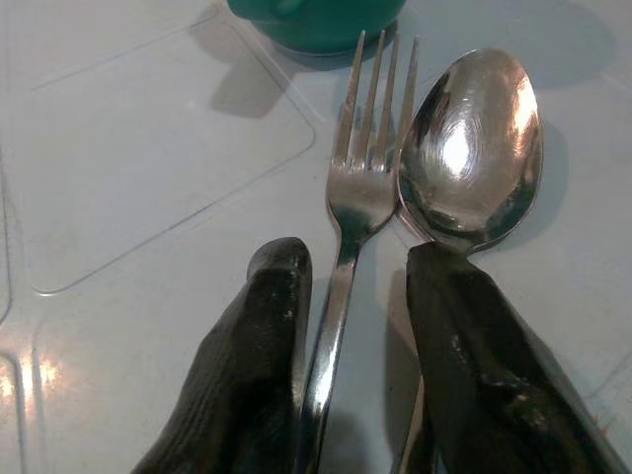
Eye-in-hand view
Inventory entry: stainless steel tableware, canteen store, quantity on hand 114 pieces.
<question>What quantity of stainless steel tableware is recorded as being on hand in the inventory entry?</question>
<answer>114 pieces</answer>
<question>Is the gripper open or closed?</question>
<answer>It is open</answer>
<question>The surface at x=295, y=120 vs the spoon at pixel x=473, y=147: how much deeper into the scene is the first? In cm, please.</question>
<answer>3.0 cm.</answer>
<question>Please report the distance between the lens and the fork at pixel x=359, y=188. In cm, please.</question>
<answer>12.3 cm.</answer>
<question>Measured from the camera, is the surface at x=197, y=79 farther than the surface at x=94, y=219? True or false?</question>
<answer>True.</answer>
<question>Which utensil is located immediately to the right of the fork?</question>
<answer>A metal spoon</answer>
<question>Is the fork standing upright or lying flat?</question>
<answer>The fork is lying flat.</answer>
